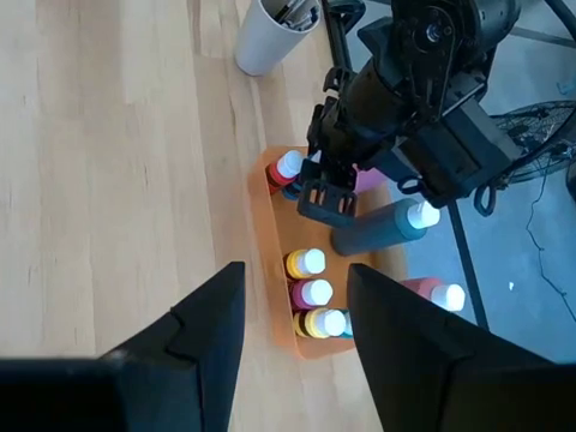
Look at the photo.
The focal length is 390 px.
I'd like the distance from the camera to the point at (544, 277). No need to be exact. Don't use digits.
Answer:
seven feet
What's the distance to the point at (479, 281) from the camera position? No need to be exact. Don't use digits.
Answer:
six feet
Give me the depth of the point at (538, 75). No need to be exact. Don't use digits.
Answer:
nine feet
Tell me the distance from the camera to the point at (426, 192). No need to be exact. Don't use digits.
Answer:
one foot
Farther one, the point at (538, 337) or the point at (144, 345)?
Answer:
the point at (538, 337)
